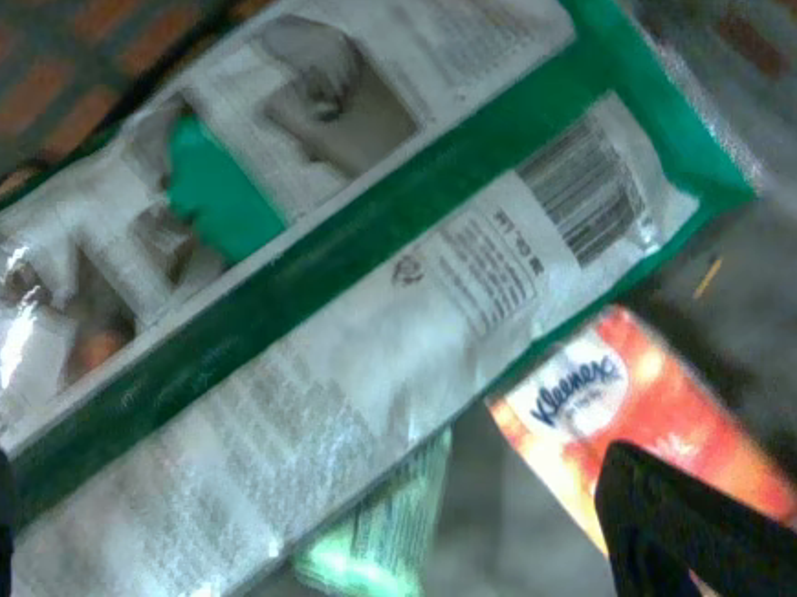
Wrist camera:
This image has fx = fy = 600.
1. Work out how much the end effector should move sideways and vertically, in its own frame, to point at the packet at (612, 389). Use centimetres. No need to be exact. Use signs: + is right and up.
9, -4
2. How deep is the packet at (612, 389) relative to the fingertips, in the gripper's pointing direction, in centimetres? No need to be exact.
8
